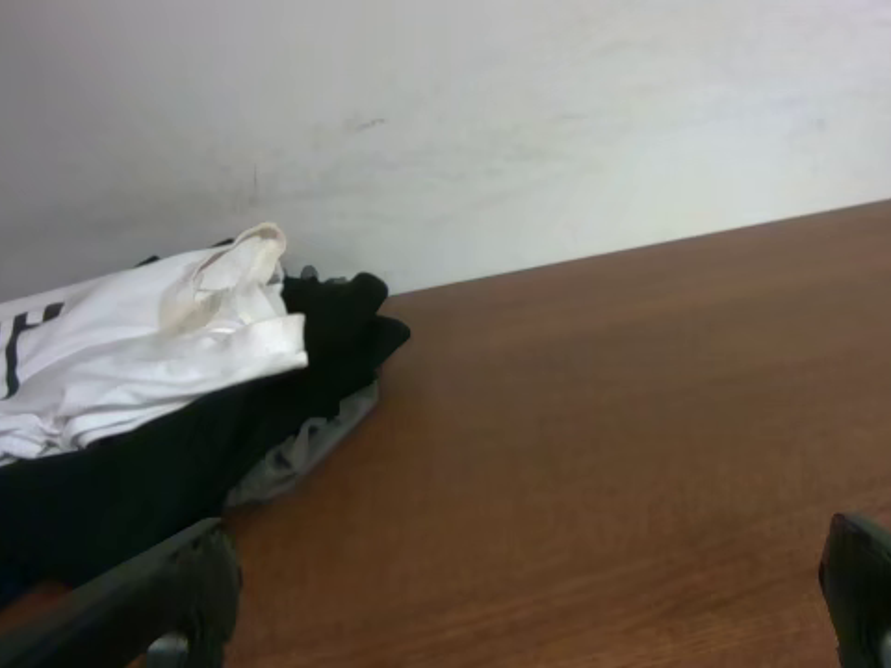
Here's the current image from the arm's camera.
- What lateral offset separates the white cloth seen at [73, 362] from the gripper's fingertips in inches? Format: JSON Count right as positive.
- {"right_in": -11.7}
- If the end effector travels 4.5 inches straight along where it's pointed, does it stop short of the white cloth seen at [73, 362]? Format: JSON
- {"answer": true}
